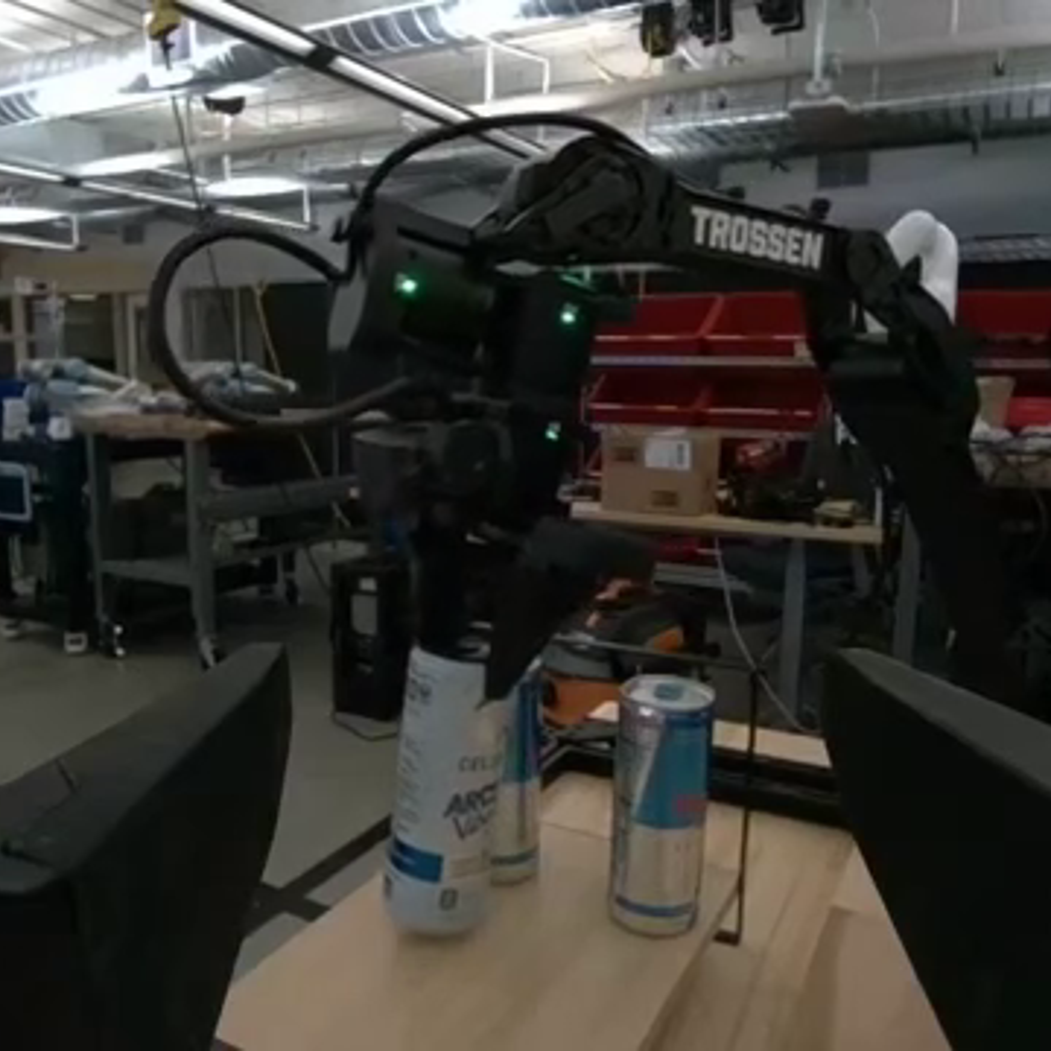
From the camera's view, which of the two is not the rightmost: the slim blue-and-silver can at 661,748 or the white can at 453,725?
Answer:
the white can
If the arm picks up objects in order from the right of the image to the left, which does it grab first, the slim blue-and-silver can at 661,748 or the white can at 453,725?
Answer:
the slim blue-and-silver can
